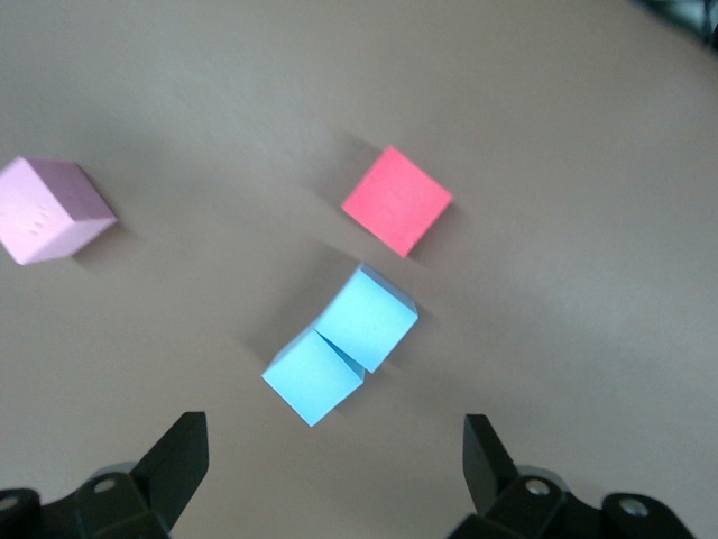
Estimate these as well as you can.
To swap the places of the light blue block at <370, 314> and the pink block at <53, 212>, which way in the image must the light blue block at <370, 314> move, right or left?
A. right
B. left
B
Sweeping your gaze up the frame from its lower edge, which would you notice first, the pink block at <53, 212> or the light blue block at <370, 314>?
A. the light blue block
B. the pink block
A
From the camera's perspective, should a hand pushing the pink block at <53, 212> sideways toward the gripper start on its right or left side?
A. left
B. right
A
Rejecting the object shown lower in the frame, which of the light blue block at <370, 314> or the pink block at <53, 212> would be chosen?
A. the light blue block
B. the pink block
B
